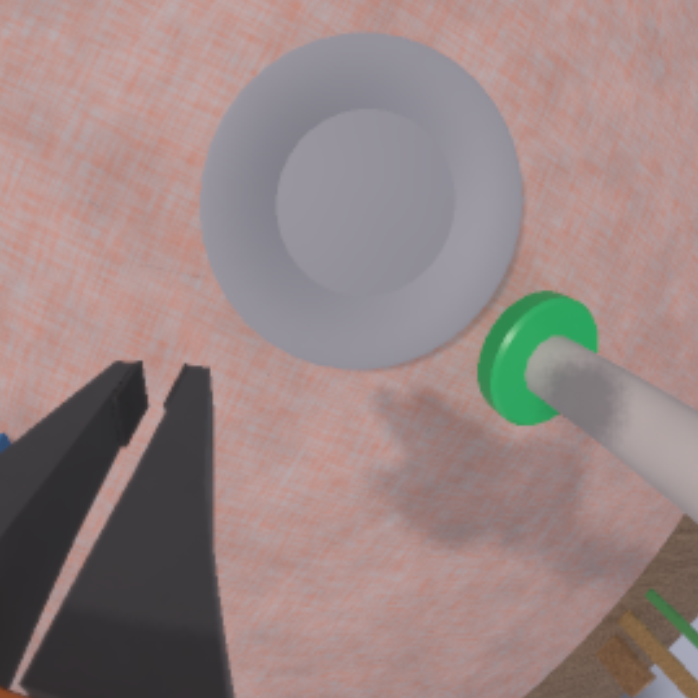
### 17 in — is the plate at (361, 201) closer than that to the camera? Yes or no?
yes

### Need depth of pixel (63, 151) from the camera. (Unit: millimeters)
202 mm

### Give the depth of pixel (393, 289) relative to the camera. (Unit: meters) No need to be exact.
0.27 m

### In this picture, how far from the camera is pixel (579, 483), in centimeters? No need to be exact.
40 cm

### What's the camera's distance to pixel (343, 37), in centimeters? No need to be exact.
20 cm

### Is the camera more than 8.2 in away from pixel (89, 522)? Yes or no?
yes

